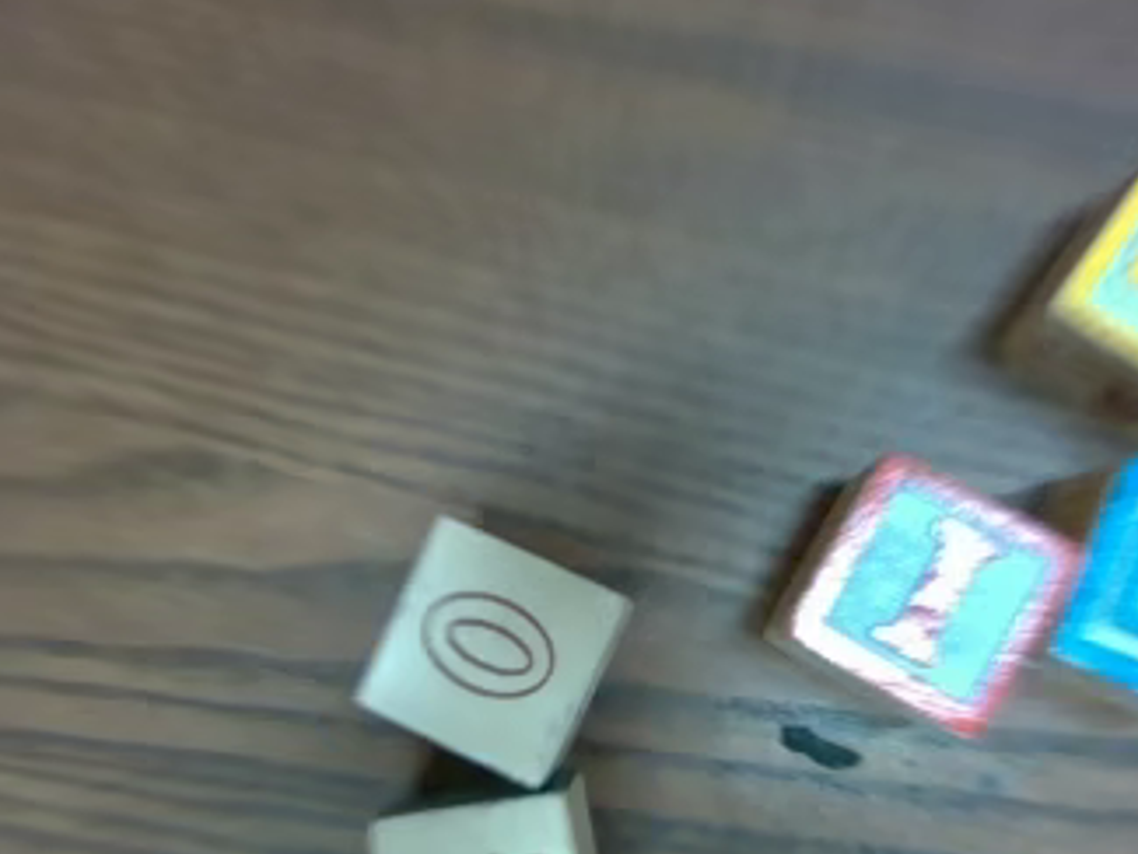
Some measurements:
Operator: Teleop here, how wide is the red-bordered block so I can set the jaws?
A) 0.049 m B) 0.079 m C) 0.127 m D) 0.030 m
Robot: D)
